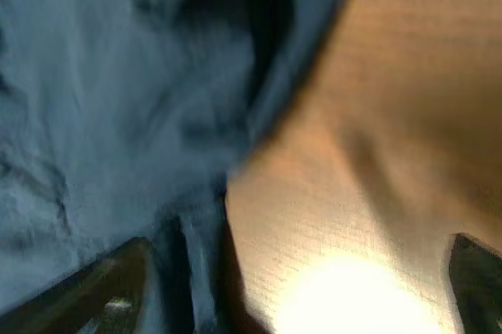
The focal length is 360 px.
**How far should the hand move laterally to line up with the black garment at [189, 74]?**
It comes to 5.8 centimetres left.

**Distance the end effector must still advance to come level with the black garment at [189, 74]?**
Roughly 11.9 centimetres.

